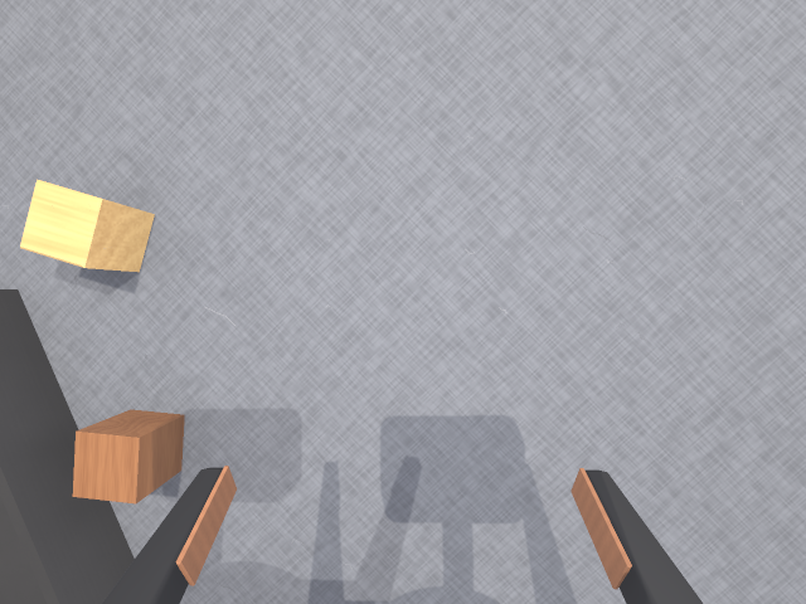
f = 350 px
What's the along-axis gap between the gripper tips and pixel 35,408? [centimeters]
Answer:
8.6cm in the pointing direction.
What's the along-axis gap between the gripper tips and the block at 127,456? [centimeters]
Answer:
5.8cm in the pointing direction.
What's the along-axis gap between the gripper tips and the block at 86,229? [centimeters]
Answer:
11.3cm in the pointing direction.
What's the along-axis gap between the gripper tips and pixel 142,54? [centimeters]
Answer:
19.8cm in the pointing direction.
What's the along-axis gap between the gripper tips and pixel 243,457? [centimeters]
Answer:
8.0cm in the pointing direction.
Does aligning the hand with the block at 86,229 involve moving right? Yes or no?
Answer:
No
